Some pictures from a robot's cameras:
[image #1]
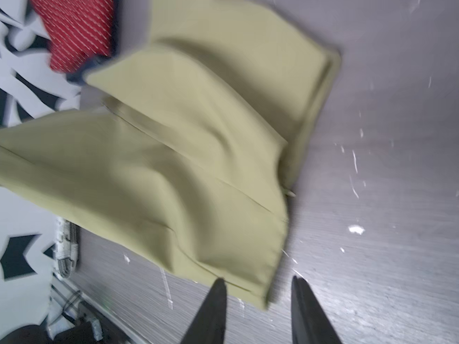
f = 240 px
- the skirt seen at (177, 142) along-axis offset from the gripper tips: 24 centimeters
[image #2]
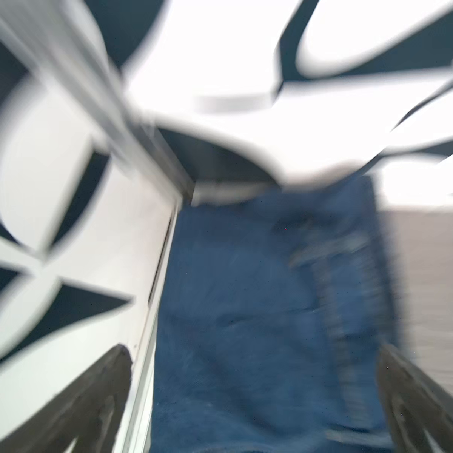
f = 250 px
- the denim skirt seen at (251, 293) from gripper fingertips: 13 centimeters
